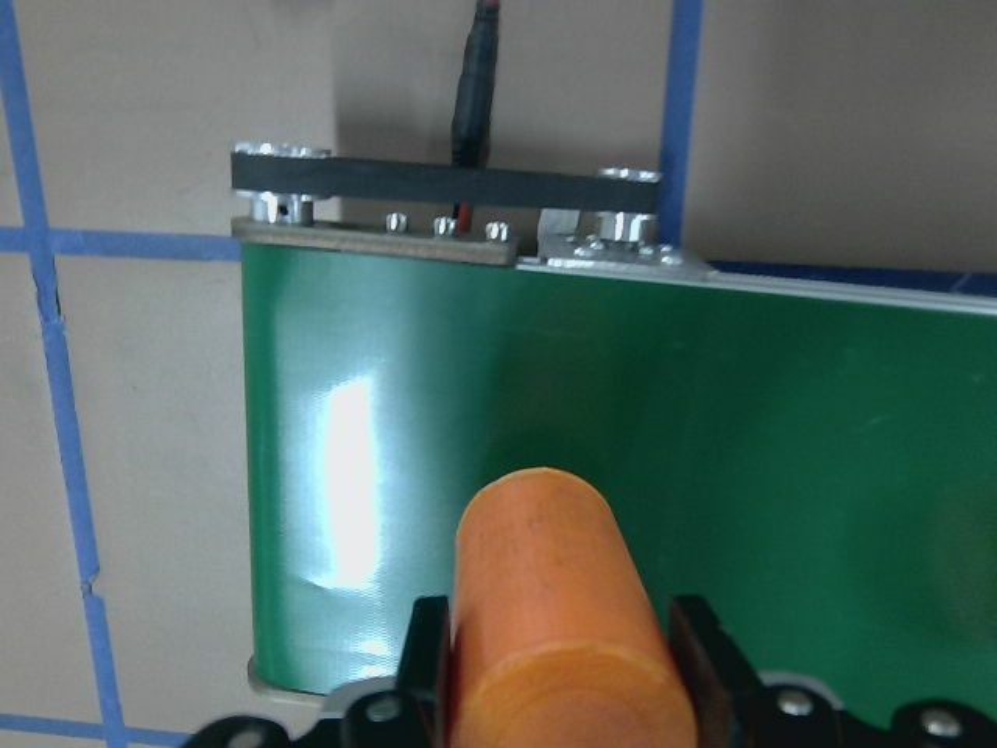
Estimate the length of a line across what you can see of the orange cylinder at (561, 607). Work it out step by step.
Physical size ≈ 4.2 cm
Endpoints: (455, 607), (651, 607)
Apparent size = 651 - 455 = 196 px
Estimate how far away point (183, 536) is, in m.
0.303
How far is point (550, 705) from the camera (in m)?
0.130
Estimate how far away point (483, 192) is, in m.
0.197
